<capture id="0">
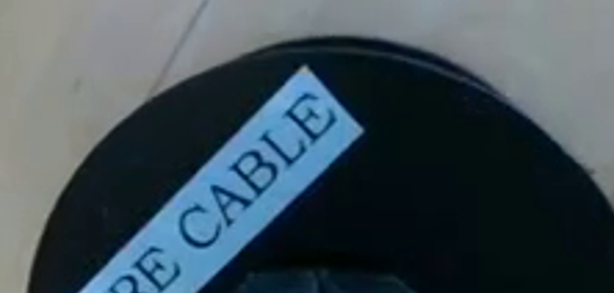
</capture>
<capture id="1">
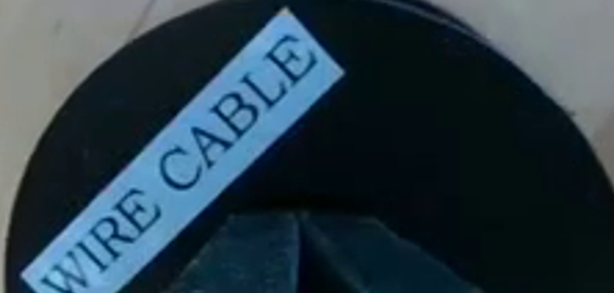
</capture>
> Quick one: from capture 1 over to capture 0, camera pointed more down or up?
up
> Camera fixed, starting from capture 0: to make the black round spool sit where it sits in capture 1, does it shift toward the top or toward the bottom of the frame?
toward the top
